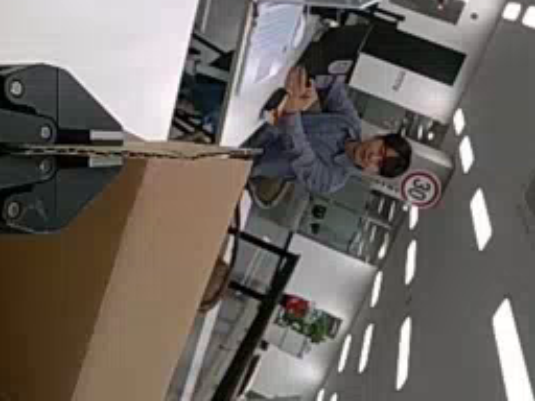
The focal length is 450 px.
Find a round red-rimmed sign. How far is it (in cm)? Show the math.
Pixel: (421, 186)
Edges: (402, 189), (439, 189)
Size in the image = 439 - 402 = 37 px
Physical size ≈ 40.4 cm
Depth = focal length · physical size / size in the image = 450 · 40.4 / 37 = 491.4 cm
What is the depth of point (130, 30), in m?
0.427
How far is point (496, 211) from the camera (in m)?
5.112
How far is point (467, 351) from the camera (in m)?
4.382
